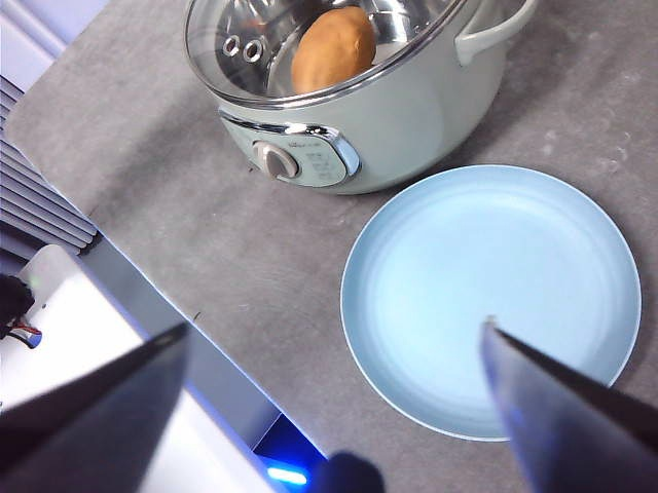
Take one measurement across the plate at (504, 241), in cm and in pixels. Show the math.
Physical span ≈ 20.1 cm
Edge pixels: (358, 364), (618, 229)
Span in pixels = √((618 - 358)² + (364 - 229)²) = 293 px
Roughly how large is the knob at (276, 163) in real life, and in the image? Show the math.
Physical span ≈ 3.7 cm
Edge pixels: (253, 148), (294, 175)
Span in pixels = √((294 - 253)² + (175 - 148)²) = 49 px
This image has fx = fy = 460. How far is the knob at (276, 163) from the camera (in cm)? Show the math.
Distance = focal length · physical span / span in pixels = 460 · 3.7 / 49 = 34.7 cm
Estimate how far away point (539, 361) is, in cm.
10.7
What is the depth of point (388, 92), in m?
0.305
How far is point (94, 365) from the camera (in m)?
0.463
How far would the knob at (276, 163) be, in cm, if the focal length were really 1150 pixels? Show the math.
Distance = focal length · physical span / span in pixels = 1150 · 3.7 / 49 = 86.8 cm
